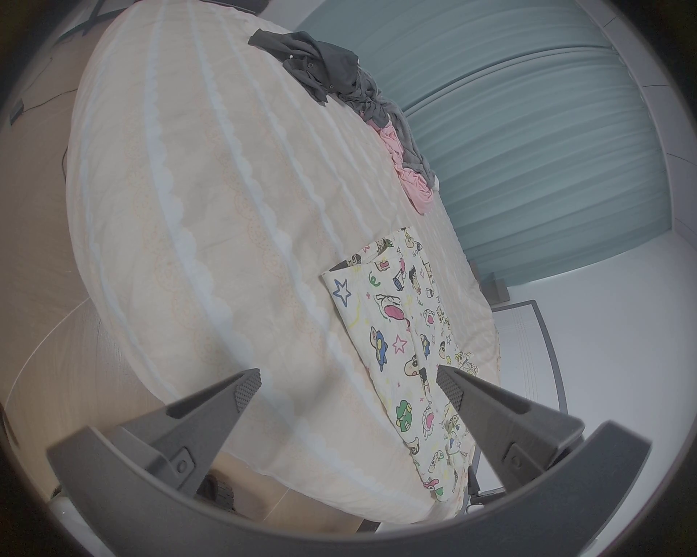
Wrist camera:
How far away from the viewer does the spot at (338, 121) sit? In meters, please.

approximately 0.333 m

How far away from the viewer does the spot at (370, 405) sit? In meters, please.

approximately 0.195 m

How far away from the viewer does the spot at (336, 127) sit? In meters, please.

approximately 0.317 m

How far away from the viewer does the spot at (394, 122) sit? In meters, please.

approximately 0.501 m

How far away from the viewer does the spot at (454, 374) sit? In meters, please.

approximately 0.075 m

